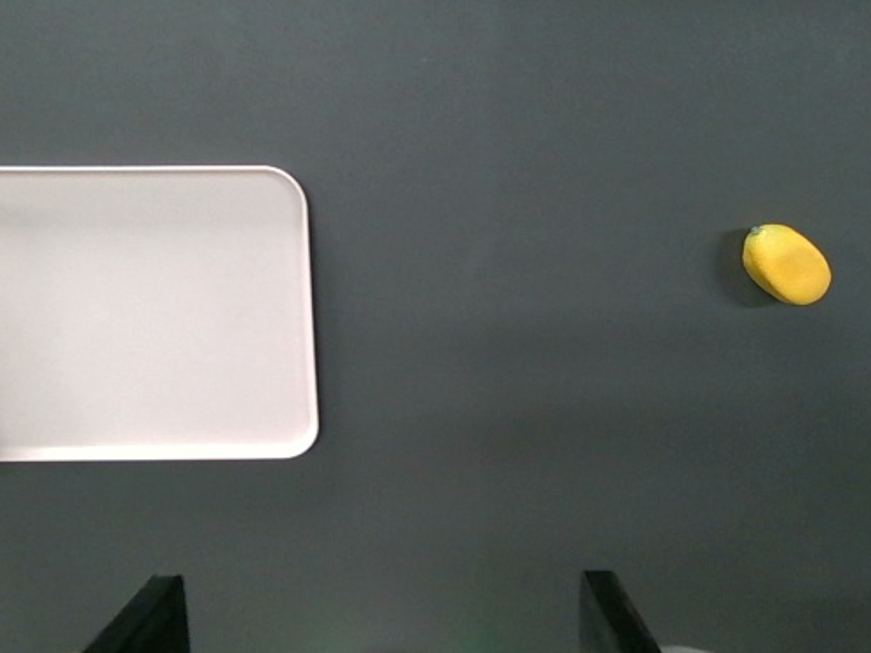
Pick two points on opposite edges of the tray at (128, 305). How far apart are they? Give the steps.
Real size ≈ 25.7 cm
Edge pixels: (92, 168), (92, 458)
Size in pixels = 458 - 168 = 290 px
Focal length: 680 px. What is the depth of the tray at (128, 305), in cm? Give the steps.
Depth = focal length · real size / size in pixels = 680 · 25.7 / 290 = 60.3 cm
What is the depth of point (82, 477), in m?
0.62
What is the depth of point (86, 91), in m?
0.52
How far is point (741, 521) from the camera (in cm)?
65.9
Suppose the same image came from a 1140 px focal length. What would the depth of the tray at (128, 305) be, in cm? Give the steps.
Depth = focal length · real size / size in pixels = 1140 · 25.7 / 290 = 101.0 cm
